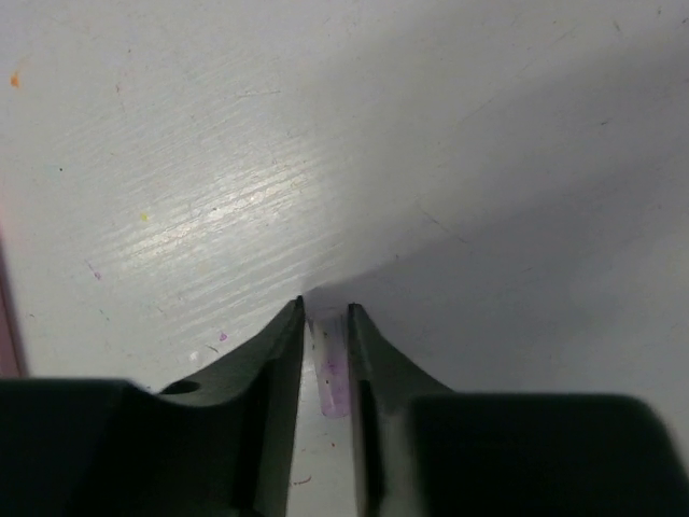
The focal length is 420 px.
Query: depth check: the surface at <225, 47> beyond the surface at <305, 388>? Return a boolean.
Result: false
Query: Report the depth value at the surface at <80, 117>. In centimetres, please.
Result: 15.1
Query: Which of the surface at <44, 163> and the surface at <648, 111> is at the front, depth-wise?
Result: surface at <648, 111>
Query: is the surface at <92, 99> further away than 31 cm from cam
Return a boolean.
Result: false
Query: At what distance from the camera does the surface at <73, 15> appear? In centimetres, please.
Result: 14.4
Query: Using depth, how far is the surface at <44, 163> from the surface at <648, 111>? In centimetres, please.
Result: 20.8
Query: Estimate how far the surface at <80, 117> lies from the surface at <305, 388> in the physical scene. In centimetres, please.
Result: 12.9
